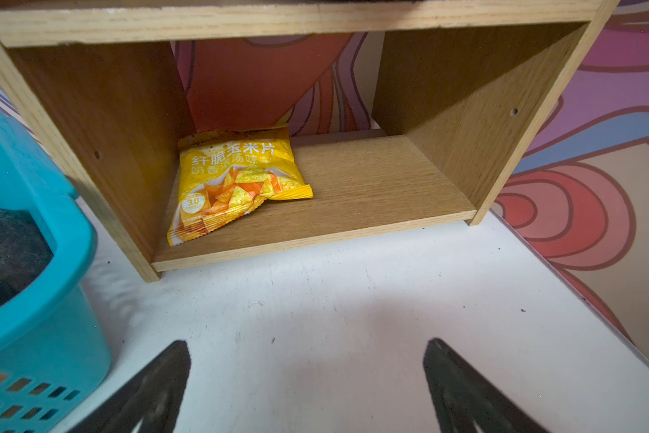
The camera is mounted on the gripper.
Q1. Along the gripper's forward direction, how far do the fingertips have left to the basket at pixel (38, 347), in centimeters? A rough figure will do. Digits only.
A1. 1

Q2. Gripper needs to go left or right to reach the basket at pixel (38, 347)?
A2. left

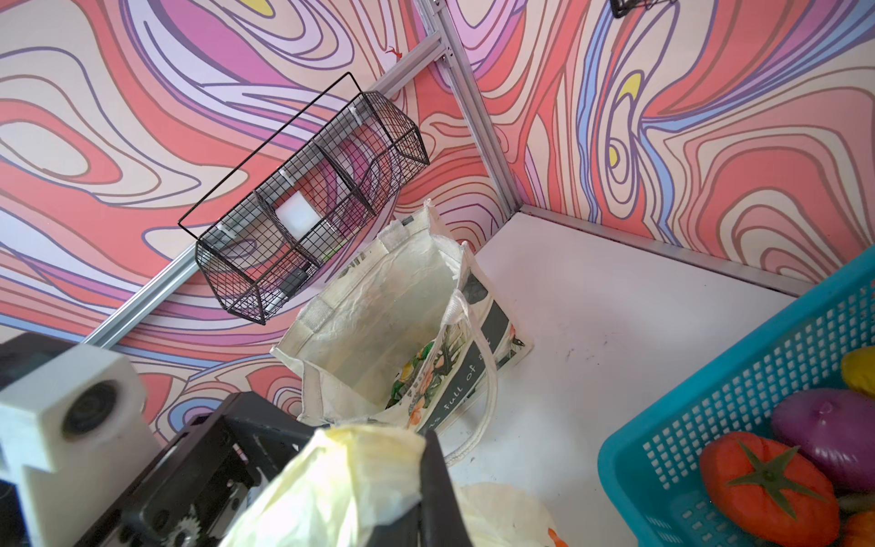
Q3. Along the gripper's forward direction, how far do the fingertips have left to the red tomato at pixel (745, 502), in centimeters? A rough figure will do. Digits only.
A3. 8

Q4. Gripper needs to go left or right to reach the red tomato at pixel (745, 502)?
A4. right

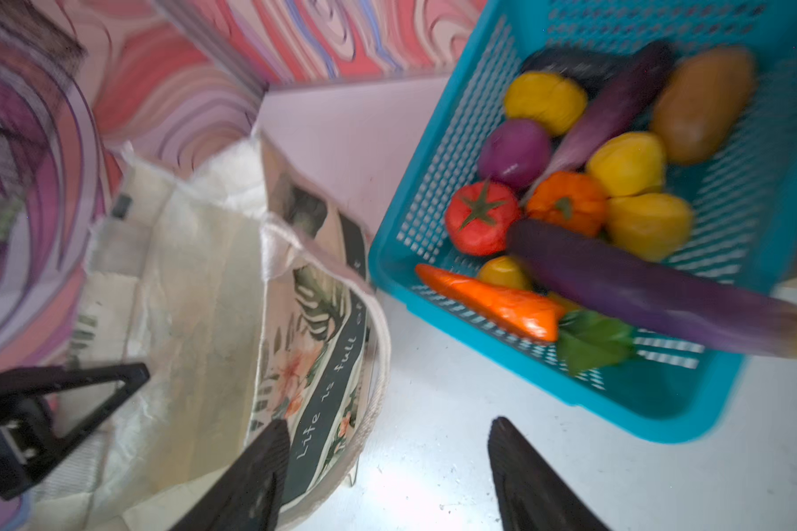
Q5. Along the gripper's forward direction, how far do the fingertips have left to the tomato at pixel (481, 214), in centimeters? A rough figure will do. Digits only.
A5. 23

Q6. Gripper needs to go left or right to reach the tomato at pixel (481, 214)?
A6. right

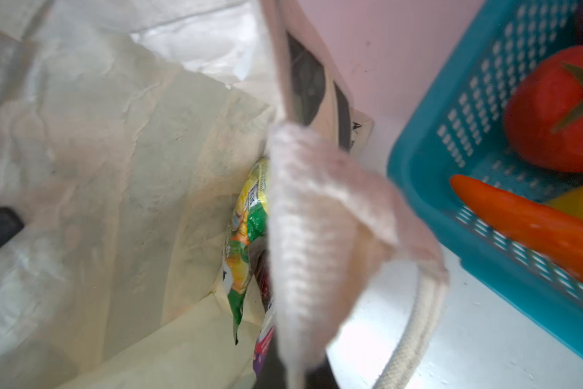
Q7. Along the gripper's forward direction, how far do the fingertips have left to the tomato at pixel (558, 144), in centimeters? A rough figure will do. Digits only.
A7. 7

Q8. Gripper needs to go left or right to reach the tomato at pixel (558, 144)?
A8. right

